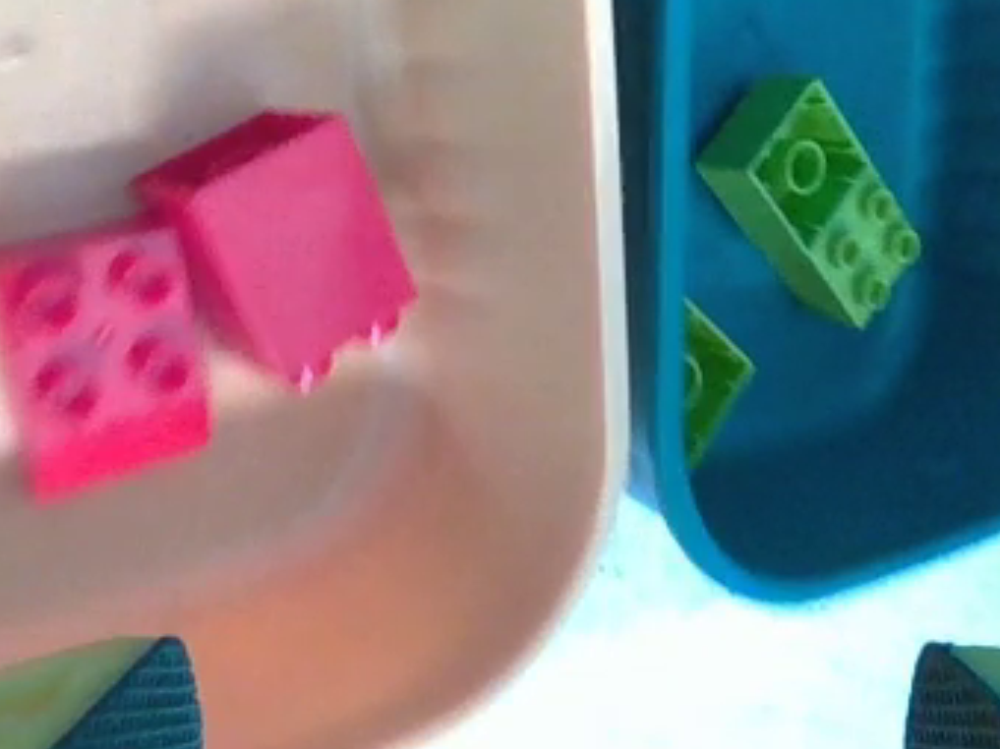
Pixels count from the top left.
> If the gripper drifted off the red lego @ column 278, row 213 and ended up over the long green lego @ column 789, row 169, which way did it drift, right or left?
right
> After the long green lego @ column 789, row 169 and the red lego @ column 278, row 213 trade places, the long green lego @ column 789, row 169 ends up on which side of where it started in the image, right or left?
left
